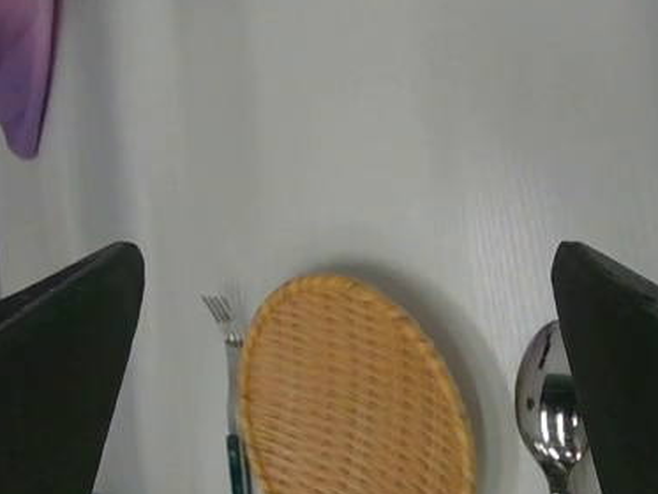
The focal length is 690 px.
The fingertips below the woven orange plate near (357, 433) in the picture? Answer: No.
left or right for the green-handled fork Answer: My answer: left.
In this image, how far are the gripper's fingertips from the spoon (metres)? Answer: 0.216 metres, roughly.
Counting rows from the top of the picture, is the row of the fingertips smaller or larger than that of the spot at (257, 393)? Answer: The row number is smaller for the fingertips.
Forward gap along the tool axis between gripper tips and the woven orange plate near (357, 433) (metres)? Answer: 0.054 metres from the fingertips.
